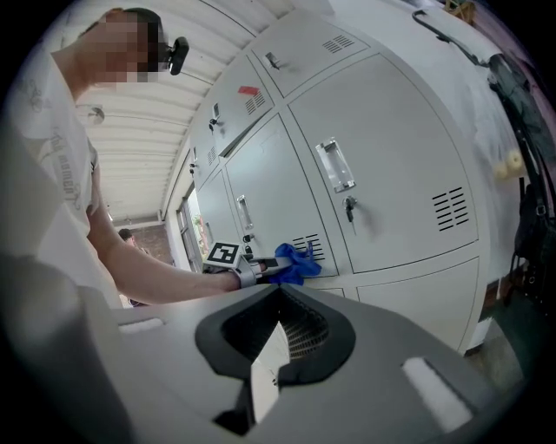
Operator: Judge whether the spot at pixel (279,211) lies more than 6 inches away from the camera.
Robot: yep
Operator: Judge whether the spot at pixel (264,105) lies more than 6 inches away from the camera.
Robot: yep
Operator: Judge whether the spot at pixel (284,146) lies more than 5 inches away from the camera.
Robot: yep
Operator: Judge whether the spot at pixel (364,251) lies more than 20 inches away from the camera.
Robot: nope
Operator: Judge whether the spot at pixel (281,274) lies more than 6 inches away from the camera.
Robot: yep
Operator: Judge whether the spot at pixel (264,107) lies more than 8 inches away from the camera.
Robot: yep
